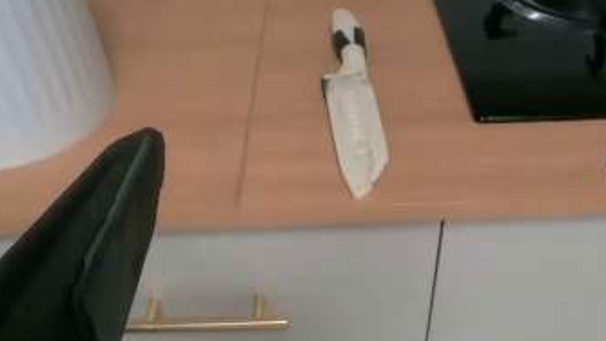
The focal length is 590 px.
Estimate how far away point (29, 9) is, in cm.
42.2
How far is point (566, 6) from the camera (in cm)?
62.5
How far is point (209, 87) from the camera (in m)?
0.529
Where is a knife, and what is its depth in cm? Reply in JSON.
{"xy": [352, 127], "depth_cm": 46.8}
